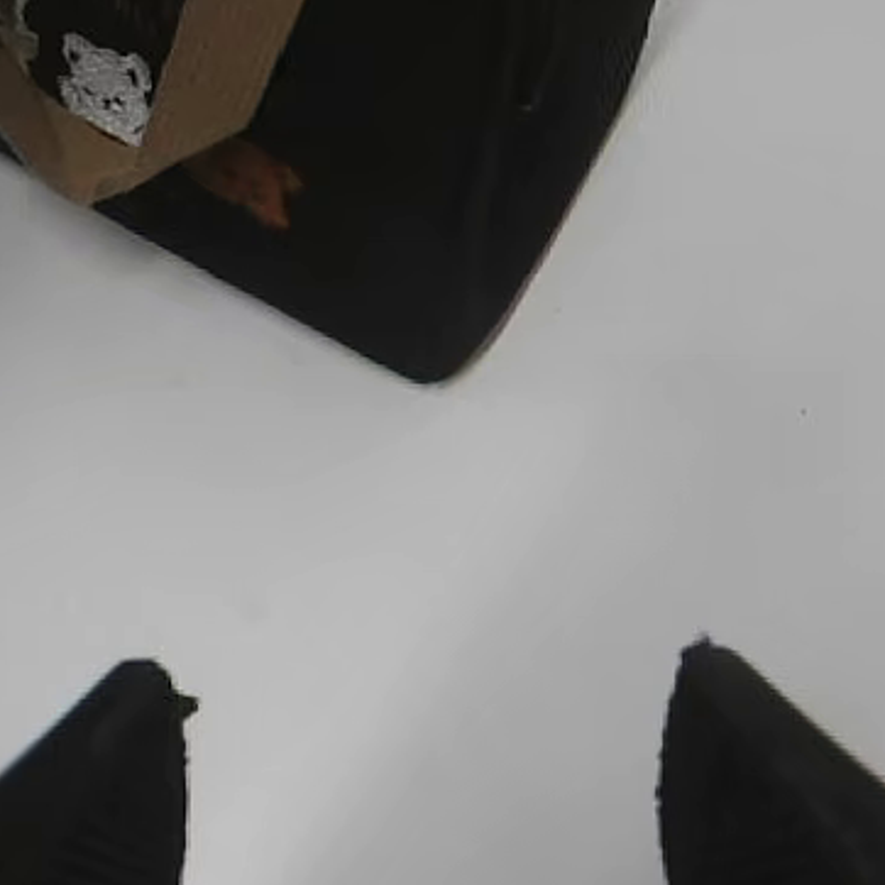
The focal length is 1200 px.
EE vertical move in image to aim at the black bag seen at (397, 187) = up
